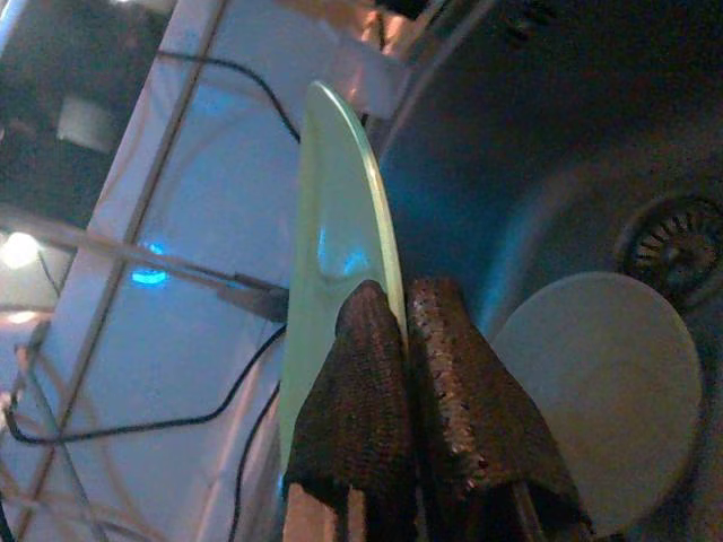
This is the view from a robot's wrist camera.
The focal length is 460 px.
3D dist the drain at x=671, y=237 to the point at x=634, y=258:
3.0 cm.
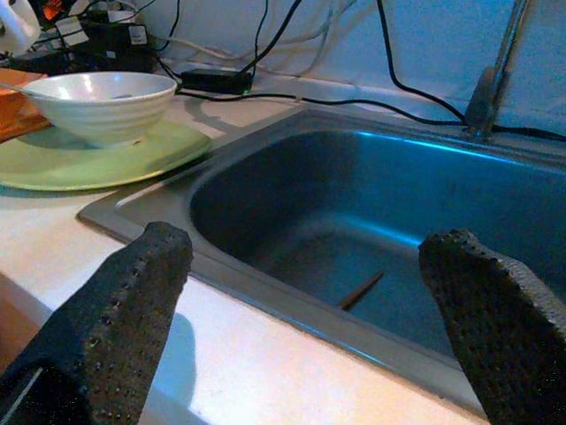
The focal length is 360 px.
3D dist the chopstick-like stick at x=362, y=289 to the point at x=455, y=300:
40.6 cm.
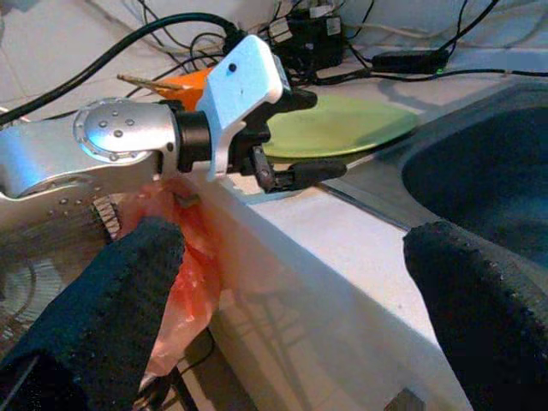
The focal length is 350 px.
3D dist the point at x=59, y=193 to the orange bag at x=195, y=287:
34.0 cm.
